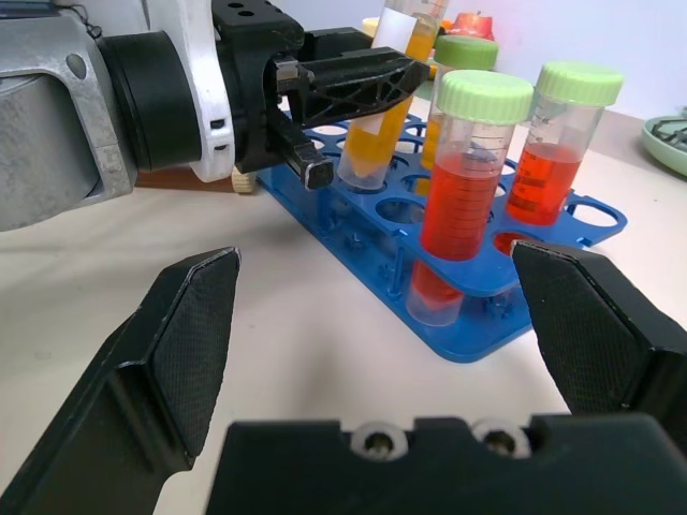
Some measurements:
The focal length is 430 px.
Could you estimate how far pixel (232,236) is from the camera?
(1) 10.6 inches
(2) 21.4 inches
1
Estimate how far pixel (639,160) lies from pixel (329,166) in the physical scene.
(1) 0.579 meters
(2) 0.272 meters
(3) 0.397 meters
3
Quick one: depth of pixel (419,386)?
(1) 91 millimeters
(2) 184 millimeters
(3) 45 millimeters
2
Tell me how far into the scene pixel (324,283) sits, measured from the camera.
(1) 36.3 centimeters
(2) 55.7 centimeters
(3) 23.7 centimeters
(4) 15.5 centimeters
3
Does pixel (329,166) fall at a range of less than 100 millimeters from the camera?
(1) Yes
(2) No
2
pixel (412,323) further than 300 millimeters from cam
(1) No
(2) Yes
1
